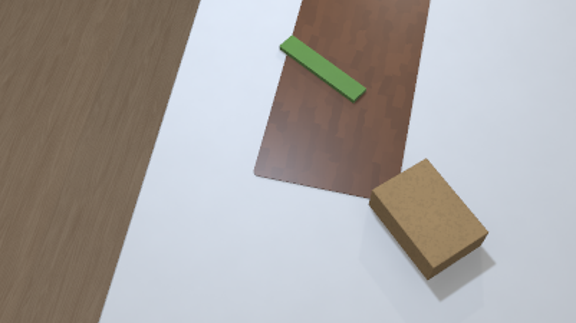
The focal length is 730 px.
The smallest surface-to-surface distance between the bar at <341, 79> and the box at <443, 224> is 0.152 meters.
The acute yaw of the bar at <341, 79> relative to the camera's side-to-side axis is 42°.
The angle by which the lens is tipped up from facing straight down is 30°.
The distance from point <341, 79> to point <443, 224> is 0.293 meters.
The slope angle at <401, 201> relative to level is 0°.
